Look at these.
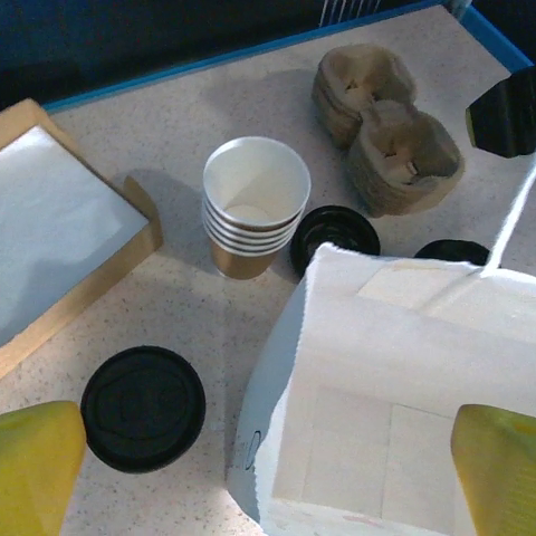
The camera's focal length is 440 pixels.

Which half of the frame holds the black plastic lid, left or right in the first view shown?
Left.
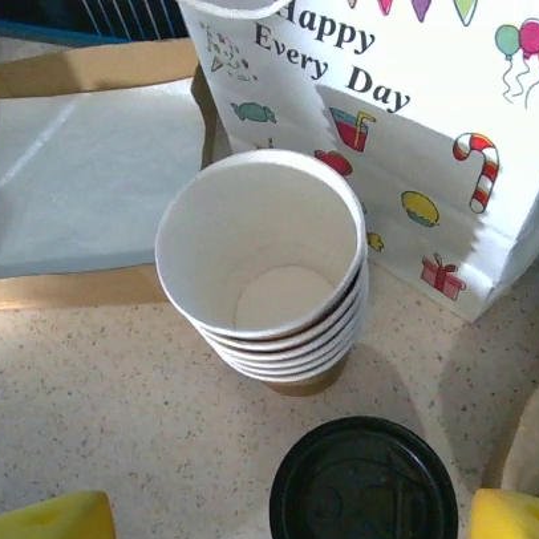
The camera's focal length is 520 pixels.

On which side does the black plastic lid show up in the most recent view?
Right.
